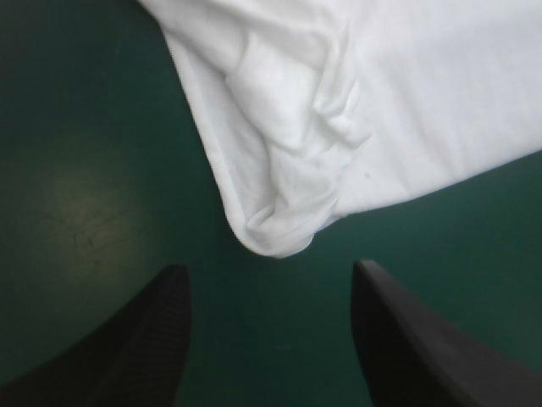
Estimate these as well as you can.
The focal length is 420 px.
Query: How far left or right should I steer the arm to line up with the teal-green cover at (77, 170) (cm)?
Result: left by 9.8 cm
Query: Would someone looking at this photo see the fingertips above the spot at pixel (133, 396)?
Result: yes
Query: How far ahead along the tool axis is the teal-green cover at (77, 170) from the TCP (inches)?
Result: about 4.1 in
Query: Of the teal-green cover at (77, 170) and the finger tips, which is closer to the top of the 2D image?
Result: the teal-green cover at (77, 170)
